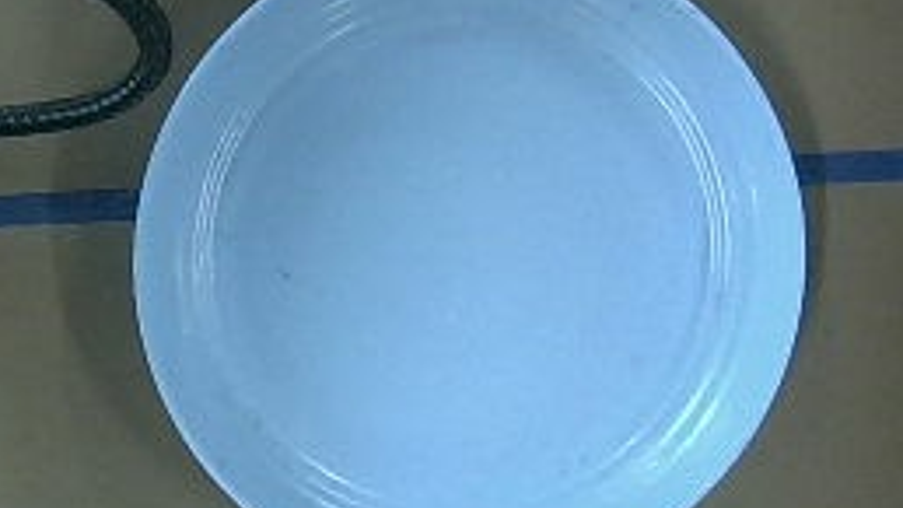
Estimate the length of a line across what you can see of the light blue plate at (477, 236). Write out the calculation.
Physical size ≈ 19.9 cm
Edges: (138, 257), (803, 257)
Size in the image = 803 - 138 = 665 px
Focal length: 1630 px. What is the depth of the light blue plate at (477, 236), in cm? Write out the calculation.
Distance from the camera = focal length * physical size / size in the image = 1630 * 19.9 / 665 = 48.8 cm
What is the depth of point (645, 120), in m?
0.49
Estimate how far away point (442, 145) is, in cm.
49.6
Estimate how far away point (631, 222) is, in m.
0.50
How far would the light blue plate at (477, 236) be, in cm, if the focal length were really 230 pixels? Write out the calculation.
Distance from the camera = focal length * physical size / size in the image = 230 * 19.9 / 665 = 6.9 cm
